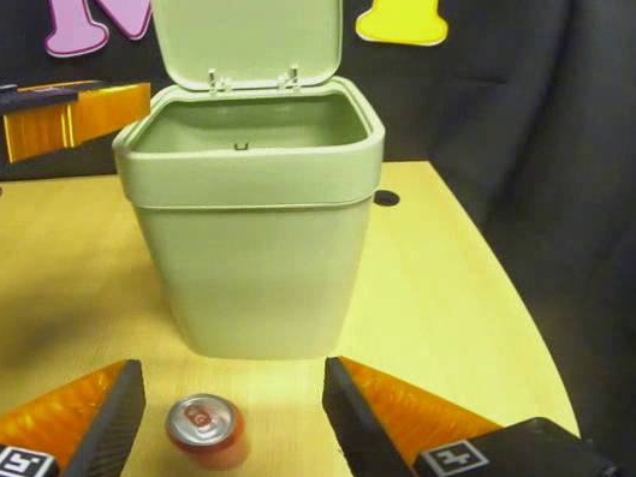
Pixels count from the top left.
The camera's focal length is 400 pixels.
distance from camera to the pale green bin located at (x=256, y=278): 30.8 centimetres.
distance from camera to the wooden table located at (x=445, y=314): 46.2 centimetres.
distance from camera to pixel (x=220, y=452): 23.2 centimetres.
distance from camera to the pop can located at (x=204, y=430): 22.7 centimetres.
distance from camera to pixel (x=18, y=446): 6.6 centimetres.
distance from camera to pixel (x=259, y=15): 32.1 centimetres.
